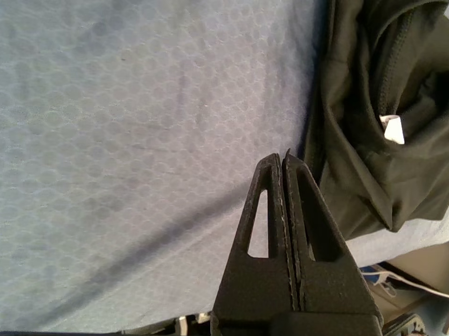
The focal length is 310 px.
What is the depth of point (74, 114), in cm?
14.7
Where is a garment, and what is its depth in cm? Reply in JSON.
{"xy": [403, 68], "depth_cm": 22.4}
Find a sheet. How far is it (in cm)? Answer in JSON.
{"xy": [127, 100], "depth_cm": 16.2}
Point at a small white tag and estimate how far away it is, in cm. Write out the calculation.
Position in the image: (391, 120)
Edge pixels: (389, 115), (394, 141)
Size in pixels = √((394 − 389)² + (141 − 115)²) = 26 px
Actual size ≈ 2.1 cm
Distance = focal length × actual size ÷ size in pixels = 310 × 2.1 ÷ 26 = 25.0 cm
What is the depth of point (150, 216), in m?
0.186
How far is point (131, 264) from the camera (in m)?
0.188
